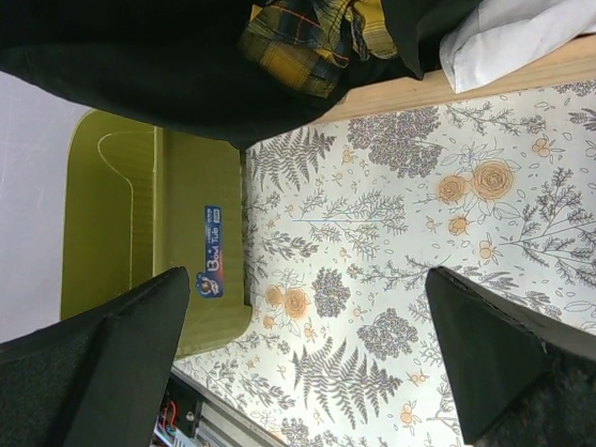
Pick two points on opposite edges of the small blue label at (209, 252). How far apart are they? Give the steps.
True size ≈ 12.0 cm
Opposite edges: (209, 205), (209, 297)
Size in pixels = 297 - 205 = 92 px
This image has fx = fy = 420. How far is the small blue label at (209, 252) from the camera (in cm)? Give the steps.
Distance = focal length * true size / size in pixels = 420 * 12.0 / 92 = 54.8 cm
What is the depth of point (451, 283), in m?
0.112
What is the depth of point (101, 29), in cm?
31.8
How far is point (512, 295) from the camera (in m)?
0.387
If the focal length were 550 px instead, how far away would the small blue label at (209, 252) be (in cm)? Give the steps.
Distance = focal length * true size / size in pixels = 550 * 12.0 / 92 = 71.7 cm
